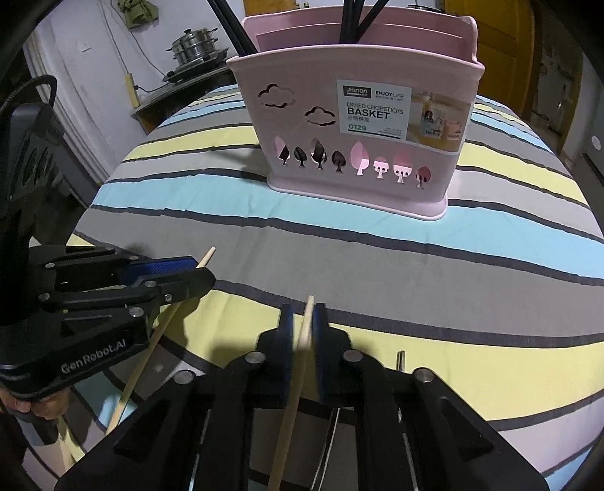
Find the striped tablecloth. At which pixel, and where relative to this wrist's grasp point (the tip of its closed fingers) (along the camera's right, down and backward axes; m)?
[490, 241], offset (0.131, -0.045, 0.008)

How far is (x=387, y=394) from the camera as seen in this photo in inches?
2.26

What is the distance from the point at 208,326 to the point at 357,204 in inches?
5.01

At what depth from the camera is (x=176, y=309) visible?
0.140 metres

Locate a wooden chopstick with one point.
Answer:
(150, 351)

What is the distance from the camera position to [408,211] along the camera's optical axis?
0.480 ft

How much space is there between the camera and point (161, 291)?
0.109 meters

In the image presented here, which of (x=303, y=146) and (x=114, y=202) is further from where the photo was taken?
(x=114, y=202)

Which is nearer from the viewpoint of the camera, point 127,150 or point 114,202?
point 114,202

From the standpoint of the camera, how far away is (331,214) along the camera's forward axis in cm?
15.7

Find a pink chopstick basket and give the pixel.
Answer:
(359,94)

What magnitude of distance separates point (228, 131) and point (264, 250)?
20.0 centimetres

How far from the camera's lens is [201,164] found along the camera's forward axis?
227mm

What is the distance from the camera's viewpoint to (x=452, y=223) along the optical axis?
13.6 cm

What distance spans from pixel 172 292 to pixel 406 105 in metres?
0.159

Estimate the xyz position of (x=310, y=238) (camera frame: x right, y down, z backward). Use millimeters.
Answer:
(6, -10, -150)

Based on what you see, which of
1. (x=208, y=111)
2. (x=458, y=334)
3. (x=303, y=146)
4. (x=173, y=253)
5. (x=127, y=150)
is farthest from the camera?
(x=127, y=150)

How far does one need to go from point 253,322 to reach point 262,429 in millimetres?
62

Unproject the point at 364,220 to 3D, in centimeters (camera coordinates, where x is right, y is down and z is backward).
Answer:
(4.3, -2.2, -15.0)

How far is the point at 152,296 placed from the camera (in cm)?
9.7
